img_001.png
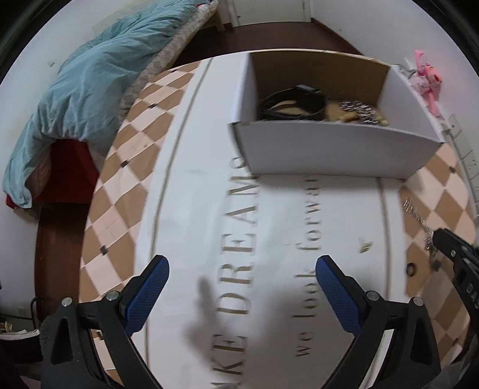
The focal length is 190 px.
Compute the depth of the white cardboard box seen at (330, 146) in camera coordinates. It's about 12.1 centimeters away.
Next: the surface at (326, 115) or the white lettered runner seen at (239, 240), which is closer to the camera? That would be the white lettered runner seen at (239, 240).
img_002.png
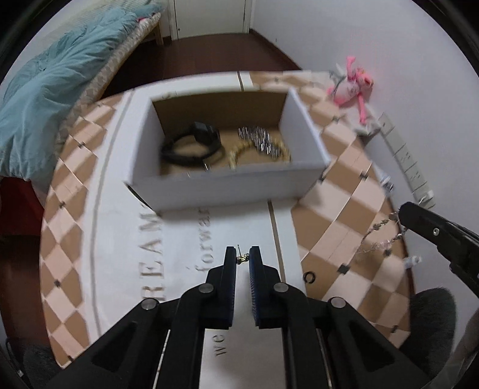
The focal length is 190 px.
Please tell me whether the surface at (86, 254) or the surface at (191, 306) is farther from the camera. Looks like the surface at (86, 254).
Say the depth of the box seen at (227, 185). Estimated at 16.4 centimeters.
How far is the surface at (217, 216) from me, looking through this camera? 20.2 centimeters.
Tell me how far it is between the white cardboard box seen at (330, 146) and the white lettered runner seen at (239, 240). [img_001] Approximately 10.5 centimeters.
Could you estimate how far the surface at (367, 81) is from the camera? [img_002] 53.8 centimeters or so.
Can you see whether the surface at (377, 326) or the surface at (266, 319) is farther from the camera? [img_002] The surface at (377, 326) is further.
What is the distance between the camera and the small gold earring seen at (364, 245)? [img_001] Its depth is about 13.0 centimeters.
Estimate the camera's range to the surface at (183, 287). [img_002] 16.6 centimeters, roughly.
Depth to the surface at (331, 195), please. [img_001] Roughly 15.4 centimeters from the viewpoint.
